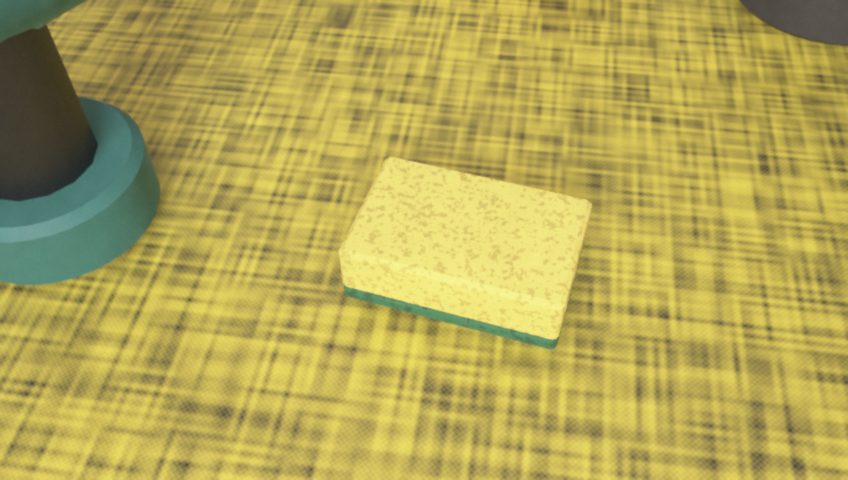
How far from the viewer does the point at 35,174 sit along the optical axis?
0.319 meters

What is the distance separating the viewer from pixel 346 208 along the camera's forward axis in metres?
0.369

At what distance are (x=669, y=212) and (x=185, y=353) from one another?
213 millimetres

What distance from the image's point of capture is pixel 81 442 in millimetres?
297

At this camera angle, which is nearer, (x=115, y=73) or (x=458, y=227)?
(x=458, y=227)

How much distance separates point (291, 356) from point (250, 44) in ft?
0.670

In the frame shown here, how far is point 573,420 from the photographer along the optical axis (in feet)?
0.982

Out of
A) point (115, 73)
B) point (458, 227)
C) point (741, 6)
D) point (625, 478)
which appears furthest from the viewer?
point (741, 6)

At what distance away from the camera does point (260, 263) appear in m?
0.349

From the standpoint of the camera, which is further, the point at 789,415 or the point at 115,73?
the point at 115,73

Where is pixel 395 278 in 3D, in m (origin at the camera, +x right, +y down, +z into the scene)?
(-0.011, 0.015, 0.316)

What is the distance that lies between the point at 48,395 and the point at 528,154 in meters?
0.228

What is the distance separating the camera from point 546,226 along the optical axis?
0.322 m

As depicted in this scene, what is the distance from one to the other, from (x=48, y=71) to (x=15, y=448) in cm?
13.7

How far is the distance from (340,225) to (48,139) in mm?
121

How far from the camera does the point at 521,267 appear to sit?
309mm

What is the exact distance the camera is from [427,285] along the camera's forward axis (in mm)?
312

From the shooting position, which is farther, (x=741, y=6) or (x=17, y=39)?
(x=741, y=6)

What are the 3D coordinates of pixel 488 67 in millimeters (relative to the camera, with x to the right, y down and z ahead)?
(34, -90, 433)

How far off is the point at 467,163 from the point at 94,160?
0.163 meters

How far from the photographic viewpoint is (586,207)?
32.8 cm

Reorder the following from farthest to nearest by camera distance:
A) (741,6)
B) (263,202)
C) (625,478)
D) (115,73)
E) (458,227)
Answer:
(741,6), (115,73), (263,202), (458,227), (625,478)

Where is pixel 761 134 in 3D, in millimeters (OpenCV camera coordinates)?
(162, -51, 396)
